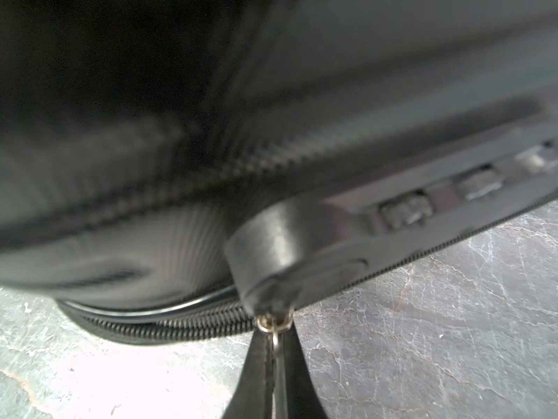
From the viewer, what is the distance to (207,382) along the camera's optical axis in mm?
164

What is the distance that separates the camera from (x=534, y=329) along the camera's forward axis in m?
0.18

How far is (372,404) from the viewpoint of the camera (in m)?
0.16

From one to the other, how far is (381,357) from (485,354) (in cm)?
7.6

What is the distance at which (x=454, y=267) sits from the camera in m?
0.20

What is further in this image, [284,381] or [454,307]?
[454,307]

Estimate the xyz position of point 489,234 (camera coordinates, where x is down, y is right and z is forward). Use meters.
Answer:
(0.021, 0.188, 0.213)

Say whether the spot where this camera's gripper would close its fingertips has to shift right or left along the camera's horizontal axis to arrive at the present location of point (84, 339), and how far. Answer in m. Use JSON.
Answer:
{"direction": "left", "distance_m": 0.145}

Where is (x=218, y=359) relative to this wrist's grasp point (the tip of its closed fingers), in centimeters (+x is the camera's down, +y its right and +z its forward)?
(5.2, -4.2, 7.3)

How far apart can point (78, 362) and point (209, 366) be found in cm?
9.6

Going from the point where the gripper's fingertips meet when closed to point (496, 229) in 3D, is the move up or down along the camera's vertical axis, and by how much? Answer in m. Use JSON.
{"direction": "up", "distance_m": 0.032}

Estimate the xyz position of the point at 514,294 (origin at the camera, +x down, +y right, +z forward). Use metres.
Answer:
(0.063, 0.188, 0.193)

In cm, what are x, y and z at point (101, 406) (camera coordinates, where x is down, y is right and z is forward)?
(12.3, -12.0, 15.8)

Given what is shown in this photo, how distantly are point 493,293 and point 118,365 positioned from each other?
291 millimetres

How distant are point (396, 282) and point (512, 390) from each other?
9.2 centimetres

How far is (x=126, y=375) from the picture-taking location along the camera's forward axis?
165mm

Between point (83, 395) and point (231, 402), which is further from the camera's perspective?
point (83, 395)

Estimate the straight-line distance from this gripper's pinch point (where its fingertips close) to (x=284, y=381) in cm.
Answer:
2.8

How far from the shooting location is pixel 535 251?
20.8cm

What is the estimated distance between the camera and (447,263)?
202 millimetres

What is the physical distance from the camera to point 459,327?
0.596 ft

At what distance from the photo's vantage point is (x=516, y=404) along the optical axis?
163mm

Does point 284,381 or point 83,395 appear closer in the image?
point 284,381

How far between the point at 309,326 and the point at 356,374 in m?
0.04
